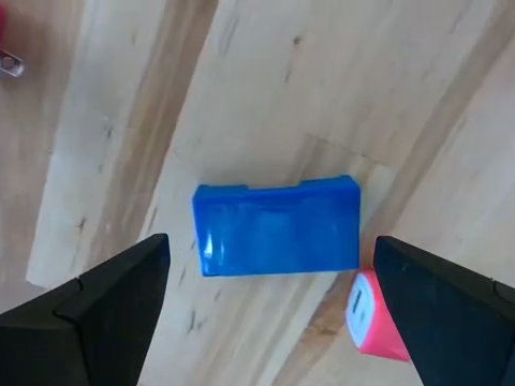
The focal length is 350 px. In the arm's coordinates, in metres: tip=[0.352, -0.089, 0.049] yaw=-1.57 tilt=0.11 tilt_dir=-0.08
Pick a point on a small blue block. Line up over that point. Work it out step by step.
Small blue block: at (281, 229)
Going straight down, the gripper lands at: (266, 233)
Gap right in the picture ≈ 0.006 m
Gap up in the picture ≈ 0.001 m
Picture right, in the arm's axes = (cos(yaw), sin(yaw)) = (cos(-1.57), sin(-1.57)) = (0.001, -1.000)
Picture up, in the arm's axes = (-sin(yaw), cos(yaw)) = (1.000, 0.001)
Move = gap right × picture right + gap up × picture up = 0.006 × (0.001, -1.000) + 0.001 × (1.000, 0.001) = (0.001, -0.006) m
Goal = tip + move = (0.352, -0.089) + (0.001, -0.006) = (0.353, -0.095) m
Distance to move = √(0.001² + (-0.006)²) = 0.006 m
Lined up before the move (within 0.02 m)? 0.006 < 0.02, so yes
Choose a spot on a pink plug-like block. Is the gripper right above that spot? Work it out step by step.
Pink plug-like block: at (377, 337)
Going straight down, the gripper lands at: (266, 233)
Gap right in the picture ≈ 0.042 m
Gap up in the picture ≈ -0.039 m
Picture right, in the arm's axes = (cos(yaw), sin(yaw)) = (cos(-1.57), sin(-1.57)) = (0.001, -1.000)
Picture up, in the arm's axes = (-sin(yaw), cos(yaw)) = (1.000, 0.001)
Move = gap right × picture right + gap up × picture up = 0.042 × (0.001, -1.000) + (-0.039) × (1.000, 0.001) = (-0.039, -0.042) m
Goal = tip + move = (0.352, -0.089) + (-0.039, -0.042) = (0.313, -0.131) m
Distance to move = √((-0.039)² + (-0.042)²) = 0.057 m
Lined up (within 0.02 m)? 0.057 ≥ 0.02, so no
